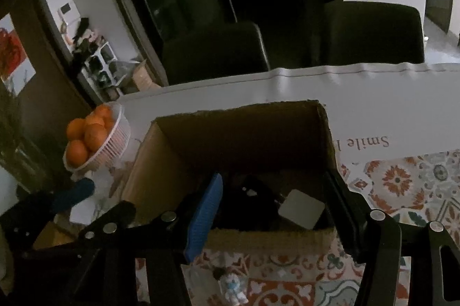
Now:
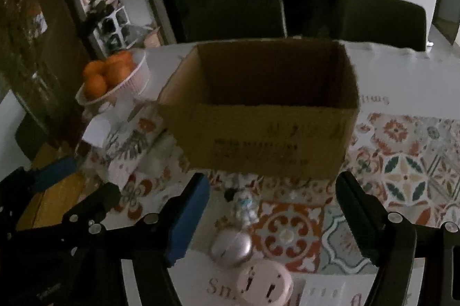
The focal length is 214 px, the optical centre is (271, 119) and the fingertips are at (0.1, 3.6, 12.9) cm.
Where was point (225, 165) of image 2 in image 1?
[210, 241]
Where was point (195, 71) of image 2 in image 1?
[159, 152]
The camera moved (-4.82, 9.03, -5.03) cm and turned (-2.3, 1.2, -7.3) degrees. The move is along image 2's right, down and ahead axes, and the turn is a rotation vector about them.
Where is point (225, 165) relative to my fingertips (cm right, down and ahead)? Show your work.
Match in image 1: (210, 241)
Lens distortion: too large to triangulate
Depth by eye ~ 30.9 cm
Right of the camera ~ -6.9 cm
Down from the camera ~ 6.9 cm
From the fingertips = (right, down, depth) - fingertips = (-6.9, 6.9, 30.9) - (0.1, 3.6, 12.9) = (-7.0, 3.3, 18.0) cm
Between the fingers? no
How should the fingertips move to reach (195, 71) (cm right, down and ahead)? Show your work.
Match in image 1: (159, 152)
Lens distortion: too large to triangulate
Depth by eye ~ 32.5 cm
Right of the camera ~ -12.3 cm
Down from the camera ~ -7.8 cm
From the fingertips = (right, down, depth) - fingertips = (-12.3, -7.8, 32.5) - (0.1, 3.6, 12.9) = (-12.4, -11.4, 19.6) cm
Between the fingers? no
